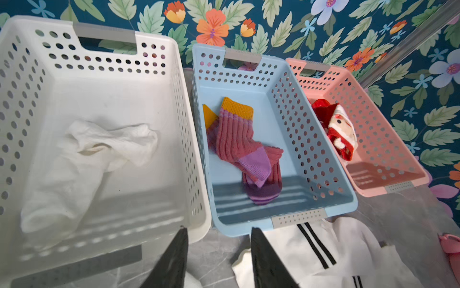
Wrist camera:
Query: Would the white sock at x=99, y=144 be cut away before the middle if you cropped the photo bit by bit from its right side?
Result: no
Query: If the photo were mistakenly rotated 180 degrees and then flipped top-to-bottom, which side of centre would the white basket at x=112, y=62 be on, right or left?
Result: right
